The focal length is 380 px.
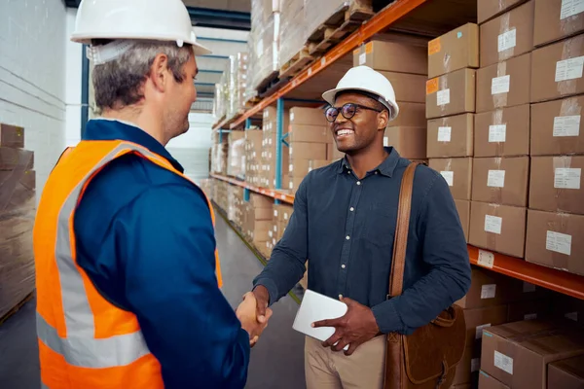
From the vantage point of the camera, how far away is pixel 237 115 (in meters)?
8.37

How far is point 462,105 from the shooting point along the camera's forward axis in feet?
6.44

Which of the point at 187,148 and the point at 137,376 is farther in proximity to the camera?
the point at 187,148

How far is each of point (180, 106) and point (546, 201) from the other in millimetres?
1505

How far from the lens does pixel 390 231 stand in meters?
1.54

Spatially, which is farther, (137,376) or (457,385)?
(457,385)

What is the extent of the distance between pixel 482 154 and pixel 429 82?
0.56 meters

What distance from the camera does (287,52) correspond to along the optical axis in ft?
13.5

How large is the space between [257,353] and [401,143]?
2.09 metres

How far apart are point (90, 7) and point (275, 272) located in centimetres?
117

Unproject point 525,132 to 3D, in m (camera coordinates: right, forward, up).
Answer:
(1.03, 1.68, 0.27)

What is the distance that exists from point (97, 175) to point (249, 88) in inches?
226

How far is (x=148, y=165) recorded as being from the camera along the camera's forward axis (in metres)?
0.80

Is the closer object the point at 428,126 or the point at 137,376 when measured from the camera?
the point at 137,376

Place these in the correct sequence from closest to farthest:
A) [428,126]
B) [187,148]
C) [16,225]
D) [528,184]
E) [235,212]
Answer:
[528,184] < [428,126] < [16,225] < [235,212] < [187,148]

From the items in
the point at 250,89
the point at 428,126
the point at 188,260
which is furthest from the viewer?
the point at 250,89

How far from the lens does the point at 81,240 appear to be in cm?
77

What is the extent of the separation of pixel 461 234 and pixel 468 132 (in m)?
0.74

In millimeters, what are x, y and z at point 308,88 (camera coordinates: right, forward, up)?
(205, 4875, 1362)

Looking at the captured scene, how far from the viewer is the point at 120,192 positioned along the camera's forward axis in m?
0.76

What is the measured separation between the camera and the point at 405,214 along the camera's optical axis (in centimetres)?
149

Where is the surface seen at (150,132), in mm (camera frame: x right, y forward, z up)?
(-364, 981, 159)

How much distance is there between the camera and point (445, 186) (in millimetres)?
1510
